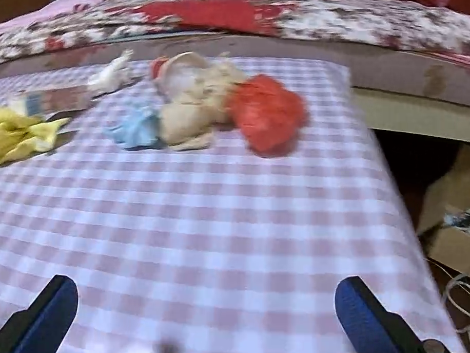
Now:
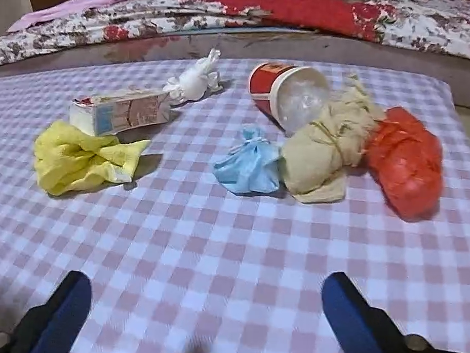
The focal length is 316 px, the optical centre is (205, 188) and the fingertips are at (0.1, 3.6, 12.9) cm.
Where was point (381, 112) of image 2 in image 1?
[244, 78]
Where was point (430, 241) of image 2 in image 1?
[284, 169]
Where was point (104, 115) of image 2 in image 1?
[34, 100]
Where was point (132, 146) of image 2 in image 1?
[53, 122]
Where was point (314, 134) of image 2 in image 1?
[183, 99]
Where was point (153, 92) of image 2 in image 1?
[74, 84]
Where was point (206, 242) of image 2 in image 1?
[98, 181]
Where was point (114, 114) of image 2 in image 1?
[41, 100]
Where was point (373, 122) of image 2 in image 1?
[234, 84]
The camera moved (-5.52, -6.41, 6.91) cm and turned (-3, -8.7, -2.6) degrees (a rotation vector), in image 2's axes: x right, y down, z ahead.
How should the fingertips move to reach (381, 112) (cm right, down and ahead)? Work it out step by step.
Same point in image 1: (244, 78)
Lens distortion: too large to triangulate
Depth ~ 22.3 cm
Right of the camera ~ 14.4 cm
Down from the camera ~ -6.2 cm
Offset = (right, down, depth) - fingertips = (14.4, -6.2, 22.3) - (0.1, 3.6, 12.9) = (14.3, -9.8, 9.4) cm
Would closing now pinch that exact spot? no
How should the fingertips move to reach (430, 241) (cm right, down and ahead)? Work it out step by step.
Same point in image 1: (284, 169)
Lens distortion: too large to triangulate
Depth ~ 18.5 cm
Right of the camera ~ 16.5 cm
Down from the camera ~ 3.8 cm
Offset = (right, down, depth) - fingertips = (16.5, 3.8, 18.5) - (0.1, 3.6, 12.9) = (16.4, 0.2, 5.6) cm
Would closing now pinch that exact spot? no
